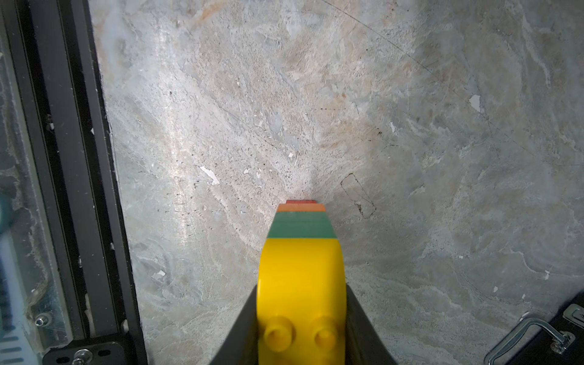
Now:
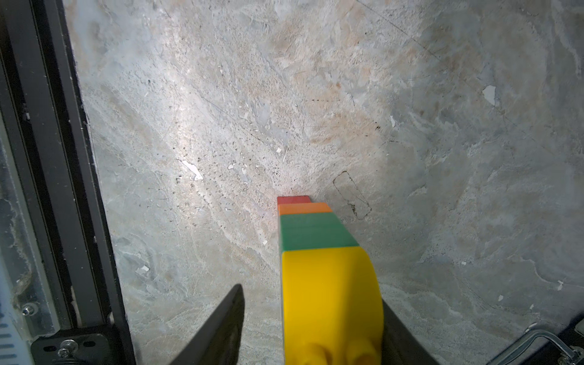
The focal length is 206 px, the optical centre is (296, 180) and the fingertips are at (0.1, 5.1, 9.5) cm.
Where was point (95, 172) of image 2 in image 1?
[115, 178]
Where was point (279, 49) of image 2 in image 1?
[291, 63]
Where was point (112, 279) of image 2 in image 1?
[128, 286]
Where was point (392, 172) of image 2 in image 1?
[393, 173]
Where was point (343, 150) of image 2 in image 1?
[349, 153]
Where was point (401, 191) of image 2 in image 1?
[402, 191]
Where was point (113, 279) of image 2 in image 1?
[129, 286]
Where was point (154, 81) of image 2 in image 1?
[175, 92]
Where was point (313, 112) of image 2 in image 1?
[322, 120]
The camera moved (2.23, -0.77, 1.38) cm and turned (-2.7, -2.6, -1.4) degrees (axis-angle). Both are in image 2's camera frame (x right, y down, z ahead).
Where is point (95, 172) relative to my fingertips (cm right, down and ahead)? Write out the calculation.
Same point in image 1: (115, 178)
Lens distortion: small
Without the rotation = (115, 178) rotated by (2.7, 2.6, 1.4) degrees = (131, 164)
Disparity in x = 131 − 95 = 36 px
Pixels from centre = 131 − 296 = -165 px
Depth = (focal length × move right − pixels from centre × move ahead) ÷ disparity = (206 × 2.23 − (-165) × 1.38) ÷ 36 = (459.38 − (-227.7)) ÷ 36 = 687.08 ÷ 36 = 19.1 cm
Right of the camera ≈ -18.8 cm
Down from the camera ≈ -0.7 cm
From the fingertips = (right, down, depth) − fingertips = (-18.8, -0.7, 19.1) − (0.1, 5.1, 9.5) = (-18.9, -5.8, 9.6) cm
Would the fingertips close on that exact spot? no
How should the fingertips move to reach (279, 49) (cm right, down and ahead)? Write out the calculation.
Same point in image 1: (291, 63)
Lens distortion: small
Without the rotation = (291, 63) rotated by (2.7, 2.6, 1.4) degrees = (303, 50)
Disparity in x = 303 − 279 = 24 px
Pixels from centre = 303 − 296 = 7 px
Depth = (focal length × move right − pixels from centre × move ahead) ÷ disparity = (206 × 2.23 − 7 × 1.38) ÷ 24 = (459.38 − 9.66) ÷ 24 = 449.72 ÷ 24 = 18.7 cm
Right of the camera ≈ -1.6 cm
Down from the camera ≈ -11.1 cm
From the fingertips = (right, down, depth) − fingertips = (-1.6, -11.1, 18.7) − (0.1, 5.1, 9.5) = (-1.7, -16.2, 9.2) cm
Would the fingertips close on that exact spot? no
